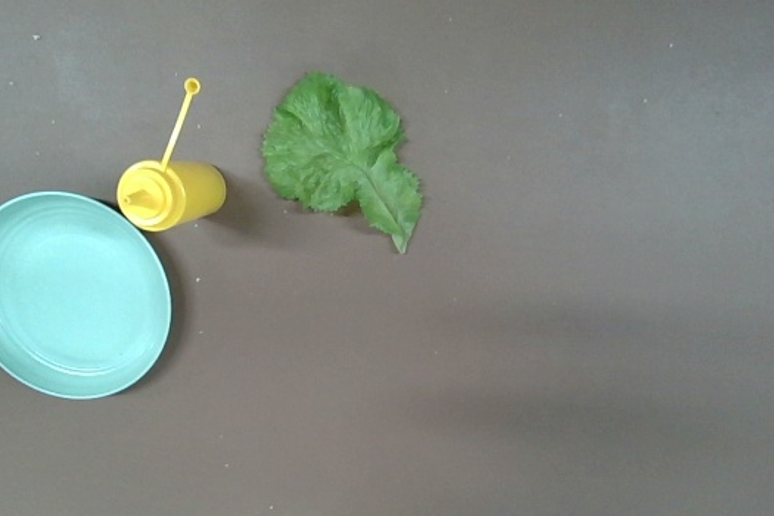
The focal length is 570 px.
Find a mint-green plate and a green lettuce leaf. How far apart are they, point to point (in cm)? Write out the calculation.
Mint-green plate: at (65, 283), depth: about 54.7 cm
Green lettuce leaf: at (333, 136), depth: about 50.1 cm
Offset in the image plane: about 28.7 cm
Depth offset = 54.7 - 50.1 = 4.6 cm
Total distance = sqrt(offset in the image plane^2 + depth offset^2) = sqrt(28.7^2 + 4.6^2) = 29.1 cm
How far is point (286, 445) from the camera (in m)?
0.597
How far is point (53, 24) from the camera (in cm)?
48.9
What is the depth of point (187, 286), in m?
0.552
